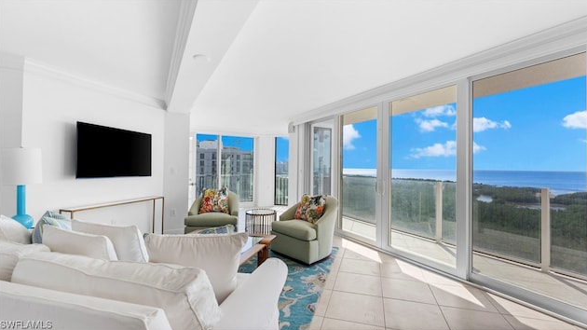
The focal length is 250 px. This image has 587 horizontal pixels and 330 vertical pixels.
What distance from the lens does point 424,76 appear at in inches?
119

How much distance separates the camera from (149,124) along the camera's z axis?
4.29 metres

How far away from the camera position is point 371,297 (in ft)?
7.85

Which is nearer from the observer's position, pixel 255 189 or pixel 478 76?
pixel 478 76

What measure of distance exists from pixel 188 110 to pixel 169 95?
2.85 feet

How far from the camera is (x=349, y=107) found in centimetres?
427

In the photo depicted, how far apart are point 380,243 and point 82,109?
4.53 m

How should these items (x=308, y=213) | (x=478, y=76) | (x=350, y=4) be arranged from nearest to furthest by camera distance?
(x=350, y=4), (x=478, y=76), (x=308, y=213)

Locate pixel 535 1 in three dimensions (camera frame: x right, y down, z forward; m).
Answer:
(1.64, -1.11, 1.71)

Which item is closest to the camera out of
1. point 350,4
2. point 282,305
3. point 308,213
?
point 350,4

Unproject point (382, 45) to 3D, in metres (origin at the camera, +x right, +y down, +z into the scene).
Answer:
(0.81, -1.09, 2.29)

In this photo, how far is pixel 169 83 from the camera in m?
3.34

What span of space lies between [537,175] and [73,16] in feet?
13.5

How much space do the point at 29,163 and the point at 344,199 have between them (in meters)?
4.09

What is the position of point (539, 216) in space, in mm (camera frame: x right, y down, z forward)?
(2240, 471, 2282)

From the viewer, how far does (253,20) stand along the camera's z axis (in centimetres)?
189

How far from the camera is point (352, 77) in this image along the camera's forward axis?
3170 mm

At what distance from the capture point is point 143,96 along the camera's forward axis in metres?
4.11

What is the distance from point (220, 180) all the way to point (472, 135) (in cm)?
613

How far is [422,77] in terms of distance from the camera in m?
3.05

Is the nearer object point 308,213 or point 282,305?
point 282,305

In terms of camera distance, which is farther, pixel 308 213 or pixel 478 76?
pixel 308 213

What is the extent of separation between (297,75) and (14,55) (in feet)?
9.88
